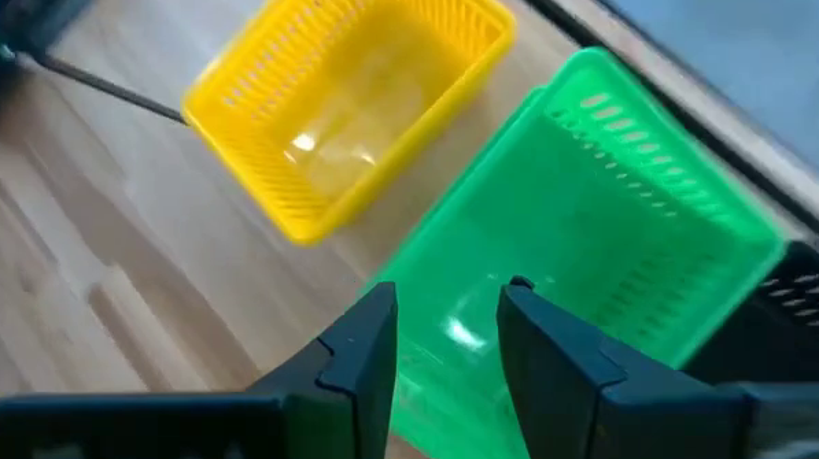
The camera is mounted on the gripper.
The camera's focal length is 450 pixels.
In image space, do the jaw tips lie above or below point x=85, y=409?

above

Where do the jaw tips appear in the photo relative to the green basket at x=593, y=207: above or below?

below

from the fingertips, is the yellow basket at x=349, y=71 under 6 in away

no

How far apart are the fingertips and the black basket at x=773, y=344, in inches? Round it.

approx. 9 in

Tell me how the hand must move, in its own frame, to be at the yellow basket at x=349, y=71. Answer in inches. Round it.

left 2 in, up 2 in and forward 10 in

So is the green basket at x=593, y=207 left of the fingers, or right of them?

right

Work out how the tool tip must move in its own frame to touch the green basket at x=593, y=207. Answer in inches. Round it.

right 4 in, down 1 in and forward 6 in

